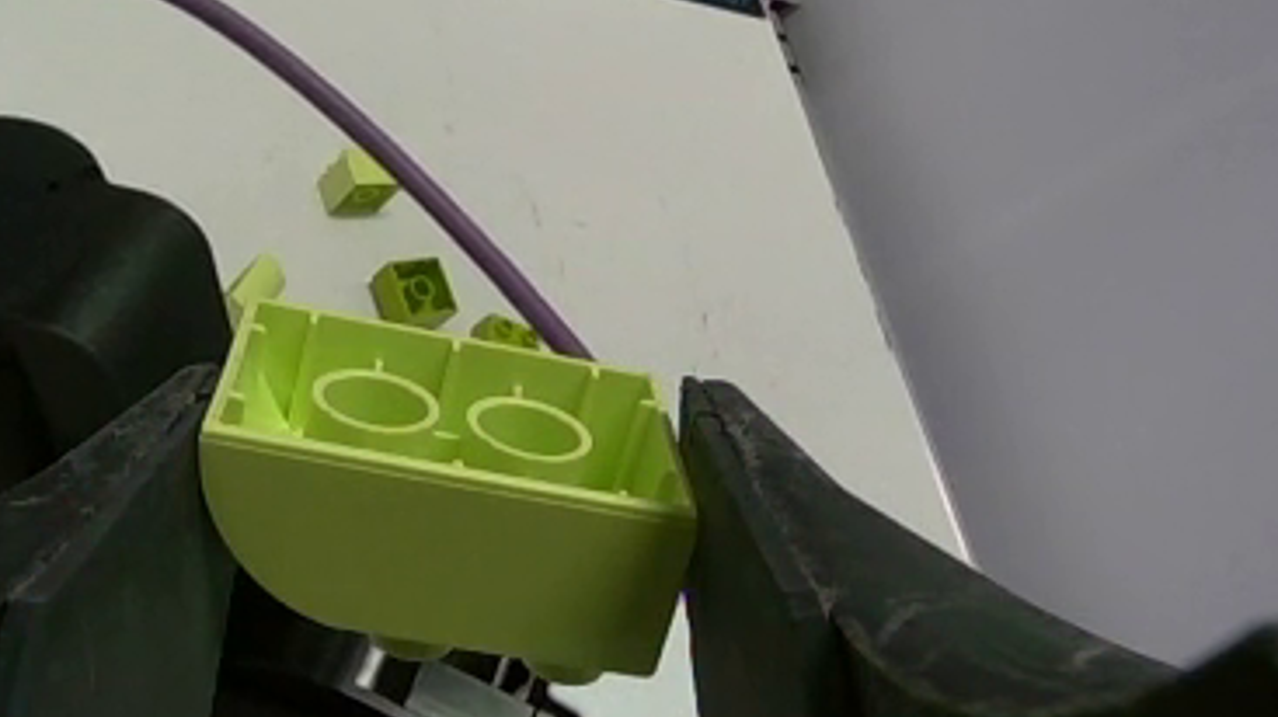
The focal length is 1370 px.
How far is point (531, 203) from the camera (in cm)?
79.8
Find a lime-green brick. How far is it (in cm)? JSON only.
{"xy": [433, 492], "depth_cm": 12.5}
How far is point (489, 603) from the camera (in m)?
0.131
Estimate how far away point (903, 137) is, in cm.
100.9
